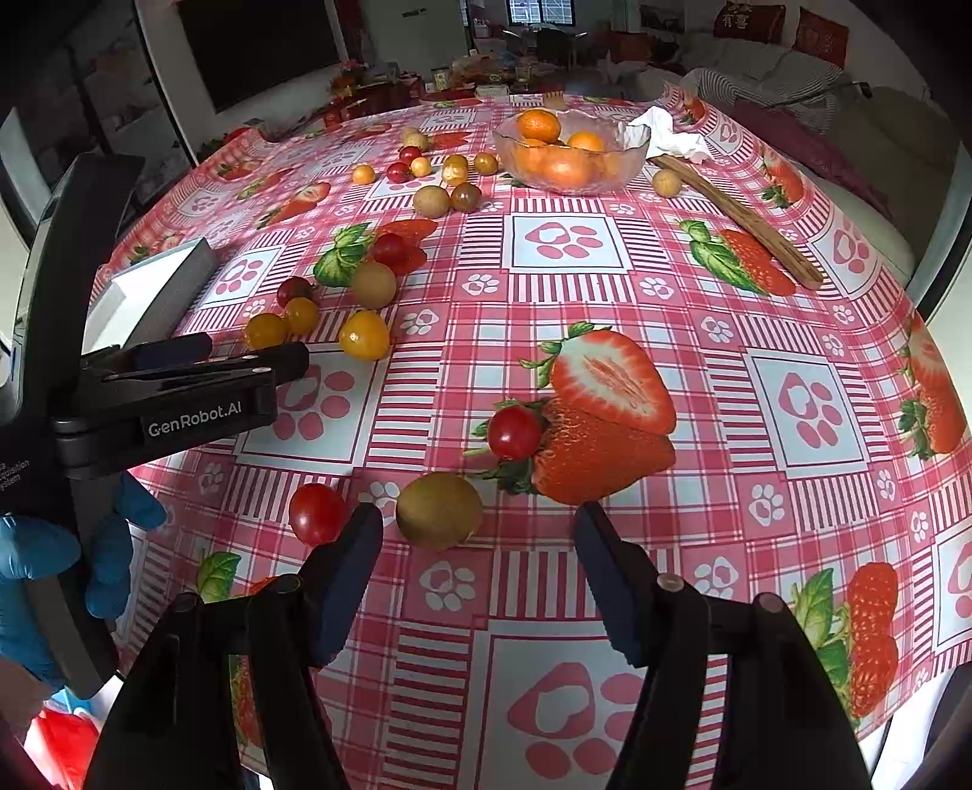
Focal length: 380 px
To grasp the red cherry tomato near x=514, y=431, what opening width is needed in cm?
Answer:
Around 1.9 cm, I'd say.
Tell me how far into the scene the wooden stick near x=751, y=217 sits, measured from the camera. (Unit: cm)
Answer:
Somewhere near 20.4 cm.
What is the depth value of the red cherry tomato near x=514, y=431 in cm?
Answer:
About 13.0 cm from the camera.
